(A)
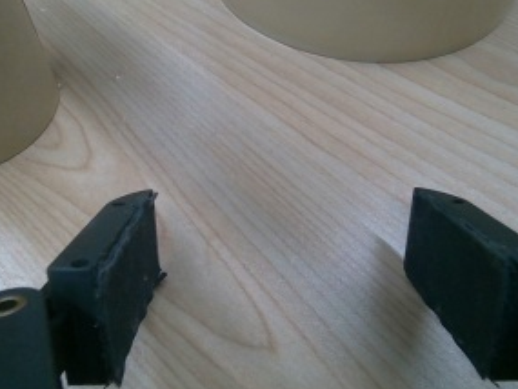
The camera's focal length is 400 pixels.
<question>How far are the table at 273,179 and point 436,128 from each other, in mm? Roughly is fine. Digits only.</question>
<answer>58</answer>
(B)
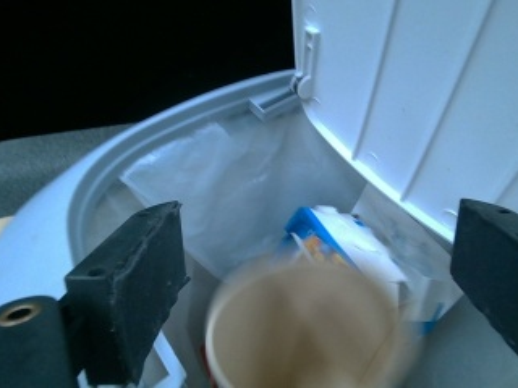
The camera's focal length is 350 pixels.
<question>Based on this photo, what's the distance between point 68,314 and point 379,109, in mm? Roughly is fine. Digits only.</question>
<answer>139</answer>
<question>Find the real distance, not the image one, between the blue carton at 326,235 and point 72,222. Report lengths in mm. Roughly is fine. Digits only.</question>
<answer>156</answer>
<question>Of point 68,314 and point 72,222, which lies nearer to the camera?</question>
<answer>point 68,314</answer>
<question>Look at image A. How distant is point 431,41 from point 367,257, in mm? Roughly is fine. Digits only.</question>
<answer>83</answer>
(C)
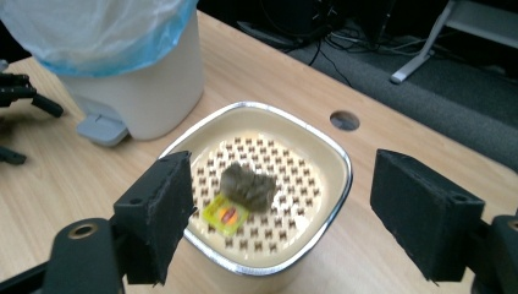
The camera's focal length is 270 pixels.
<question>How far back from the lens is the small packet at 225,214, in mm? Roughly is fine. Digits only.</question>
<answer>208</answer>
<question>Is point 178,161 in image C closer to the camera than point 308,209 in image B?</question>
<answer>yes</answer>
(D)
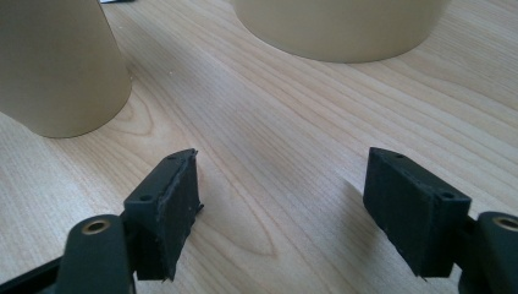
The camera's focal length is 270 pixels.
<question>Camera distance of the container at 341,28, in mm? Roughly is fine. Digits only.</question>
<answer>128</answer>
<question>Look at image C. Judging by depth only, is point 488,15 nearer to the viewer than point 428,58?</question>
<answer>yes</answer>
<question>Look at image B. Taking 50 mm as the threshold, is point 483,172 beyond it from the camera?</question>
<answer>yes</answer>
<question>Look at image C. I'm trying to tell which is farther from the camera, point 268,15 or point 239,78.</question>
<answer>point 268,15</answer>
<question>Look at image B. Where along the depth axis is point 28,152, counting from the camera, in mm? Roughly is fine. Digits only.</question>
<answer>1536</answer>
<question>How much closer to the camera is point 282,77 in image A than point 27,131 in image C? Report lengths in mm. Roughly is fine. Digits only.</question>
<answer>260</answer>
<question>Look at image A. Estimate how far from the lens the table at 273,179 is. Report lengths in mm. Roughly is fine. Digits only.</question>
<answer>120</answer>
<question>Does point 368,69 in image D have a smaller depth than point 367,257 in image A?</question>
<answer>no</answer>
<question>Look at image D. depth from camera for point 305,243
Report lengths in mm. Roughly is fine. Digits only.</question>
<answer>98</answer>
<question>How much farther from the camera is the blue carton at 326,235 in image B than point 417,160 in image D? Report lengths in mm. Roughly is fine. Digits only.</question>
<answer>122</answer>
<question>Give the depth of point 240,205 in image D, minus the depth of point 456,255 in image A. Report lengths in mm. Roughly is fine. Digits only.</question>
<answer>30</answer>
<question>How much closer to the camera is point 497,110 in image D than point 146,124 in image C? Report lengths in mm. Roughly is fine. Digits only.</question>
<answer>239</answer>
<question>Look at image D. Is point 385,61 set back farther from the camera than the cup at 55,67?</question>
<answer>yes</answer>
